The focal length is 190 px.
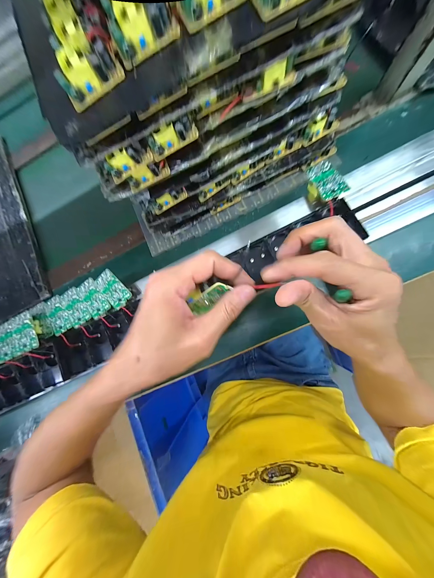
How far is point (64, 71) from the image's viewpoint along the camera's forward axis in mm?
189

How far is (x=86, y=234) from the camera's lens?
1.641 ft

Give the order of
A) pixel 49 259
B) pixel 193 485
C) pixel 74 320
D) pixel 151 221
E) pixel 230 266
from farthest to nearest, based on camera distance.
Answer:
pixel 49 259, pixel 151 221, pixel 74 320, pixel 193 485, pixel 230 266

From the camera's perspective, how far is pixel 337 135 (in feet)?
1.200

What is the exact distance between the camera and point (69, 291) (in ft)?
1.102

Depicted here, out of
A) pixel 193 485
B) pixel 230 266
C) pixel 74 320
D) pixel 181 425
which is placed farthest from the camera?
pixel 181 425

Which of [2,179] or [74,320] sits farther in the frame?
[2,179]

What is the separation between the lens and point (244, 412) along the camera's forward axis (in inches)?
15.87

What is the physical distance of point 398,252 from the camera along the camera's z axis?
33.7 cm

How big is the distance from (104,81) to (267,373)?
538 mm

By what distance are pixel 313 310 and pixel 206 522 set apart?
26.7 centimetres

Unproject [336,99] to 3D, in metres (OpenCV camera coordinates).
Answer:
(0.170, -0.270, 0.275)

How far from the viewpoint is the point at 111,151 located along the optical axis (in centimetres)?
23.9

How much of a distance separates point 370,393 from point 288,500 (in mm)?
162

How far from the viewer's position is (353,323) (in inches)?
6.20

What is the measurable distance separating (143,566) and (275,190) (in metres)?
0.508

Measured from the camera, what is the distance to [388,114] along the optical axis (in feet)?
1.173

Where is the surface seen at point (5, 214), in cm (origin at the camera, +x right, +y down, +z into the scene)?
(-52.2, -18.3, 47.8)

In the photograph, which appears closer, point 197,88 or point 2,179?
point 197,88

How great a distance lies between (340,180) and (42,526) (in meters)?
0.521

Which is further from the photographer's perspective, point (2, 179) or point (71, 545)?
point (2, 179)

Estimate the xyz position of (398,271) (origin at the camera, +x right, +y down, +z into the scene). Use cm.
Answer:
(31.8, -3.0, 34.0)

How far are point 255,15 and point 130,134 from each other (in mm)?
161
